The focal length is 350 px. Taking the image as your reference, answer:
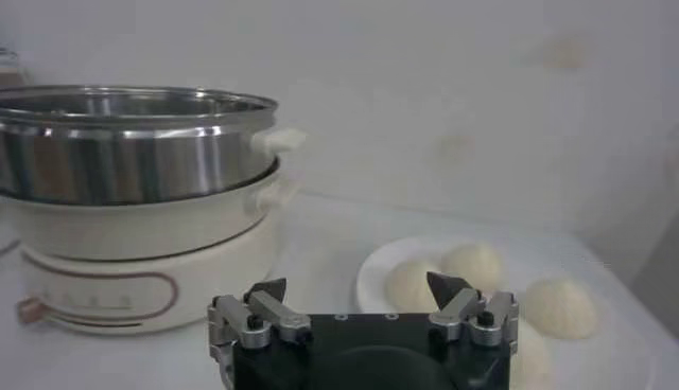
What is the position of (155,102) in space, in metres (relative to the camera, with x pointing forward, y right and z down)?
(0.519, -0.280, -0.148)

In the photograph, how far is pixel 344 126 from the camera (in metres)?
0.70

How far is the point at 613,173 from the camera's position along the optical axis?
626 millimetres

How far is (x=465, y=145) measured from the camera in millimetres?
663

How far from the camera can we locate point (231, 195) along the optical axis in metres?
0.35

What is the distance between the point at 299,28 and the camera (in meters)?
0.67

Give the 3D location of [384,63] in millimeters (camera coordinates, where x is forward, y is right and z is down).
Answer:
(645, 78, -256)

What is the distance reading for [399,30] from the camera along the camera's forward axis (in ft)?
2.04

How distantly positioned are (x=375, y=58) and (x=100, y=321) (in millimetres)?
574

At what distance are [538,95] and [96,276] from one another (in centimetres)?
68.8

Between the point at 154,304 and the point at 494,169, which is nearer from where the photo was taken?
the point at 154,304

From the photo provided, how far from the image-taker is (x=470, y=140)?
0.66m

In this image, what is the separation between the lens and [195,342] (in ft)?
1.16

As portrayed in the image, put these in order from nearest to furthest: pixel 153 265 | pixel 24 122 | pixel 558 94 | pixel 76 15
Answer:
pixel 24 122 → pixel 153 265 → pixel 558 94 → pixel 76 15

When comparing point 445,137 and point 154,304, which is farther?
point 445,137

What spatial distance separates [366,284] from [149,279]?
0.24 m

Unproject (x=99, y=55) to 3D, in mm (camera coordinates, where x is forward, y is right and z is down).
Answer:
(774, -544, -327)

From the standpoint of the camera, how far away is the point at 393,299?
429 mm

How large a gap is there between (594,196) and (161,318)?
0.73 metres

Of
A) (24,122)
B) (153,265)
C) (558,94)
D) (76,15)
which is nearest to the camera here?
(24,122)

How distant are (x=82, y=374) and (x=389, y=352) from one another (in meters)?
0.32

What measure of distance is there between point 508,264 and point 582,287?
0.11 meters

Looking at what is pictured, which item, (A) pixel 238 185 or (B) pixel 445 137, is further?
(B) pixel 445 137
